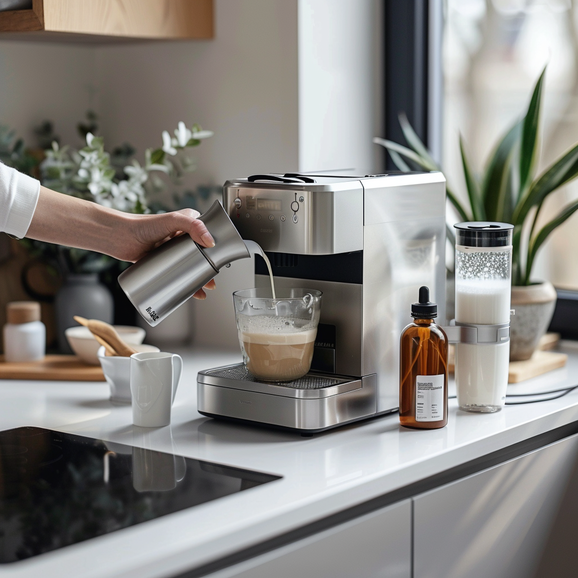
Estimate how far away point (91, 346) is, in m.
2.06
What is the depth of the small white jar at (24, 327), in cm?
207.0
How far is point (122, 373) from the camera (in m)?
1.85
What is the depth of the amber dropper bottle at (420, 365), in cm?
167.2
